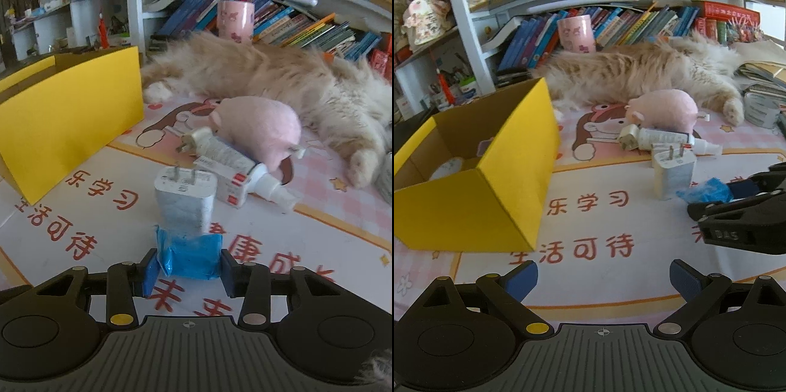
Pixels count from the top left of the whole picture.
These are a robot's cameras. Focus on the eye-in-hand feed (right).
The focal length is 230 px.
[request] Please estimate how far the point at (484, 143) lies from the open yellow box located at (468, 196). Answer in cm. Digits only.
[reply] 19.8
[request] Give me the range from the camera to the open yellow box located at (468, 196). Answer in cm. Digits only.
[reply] 16.5
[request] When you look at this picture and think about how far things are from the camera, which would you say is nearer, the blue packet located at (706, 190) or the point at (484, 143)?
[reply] blue packet located at (706, 190)
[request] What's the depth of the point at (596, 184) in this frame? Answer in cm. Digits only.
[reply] 28.3
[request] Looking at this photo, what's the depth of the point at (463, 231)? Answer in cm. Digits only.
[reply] 20.6
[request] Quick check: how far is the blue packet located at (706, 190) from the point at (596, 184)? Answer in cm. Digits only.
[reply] 13.3
